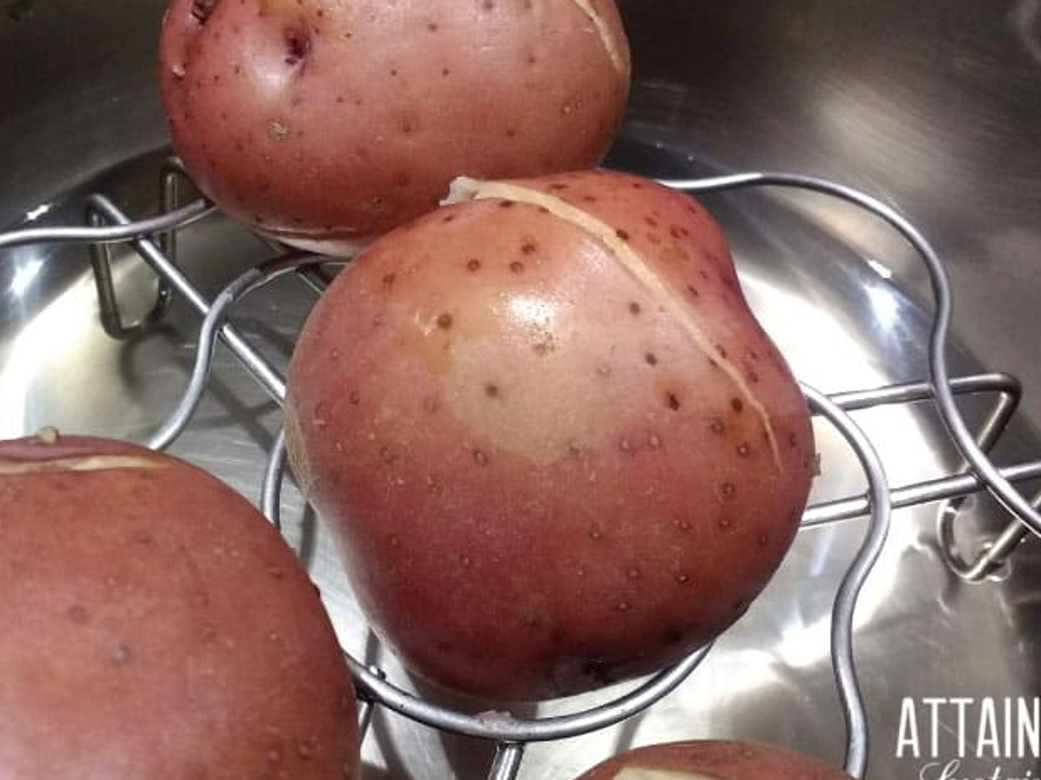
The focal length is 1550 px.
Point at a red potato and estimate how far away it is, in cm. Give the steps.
Position in the image: (549, 435)
Edge pixels: (474, 182), (620, 678)
Size in the image = sqrt((620 - 474)^2 + (678 - 182)^2) = 517 px
Actual size: about 6.6 cm
Distance = focal length * actual size / size in the image = 1550 * 6.6 / 517 = 19.8 cm
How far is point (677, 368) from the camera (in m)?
0.19
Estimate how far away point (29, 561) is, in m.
0.17
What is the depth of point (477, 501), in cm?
19.3
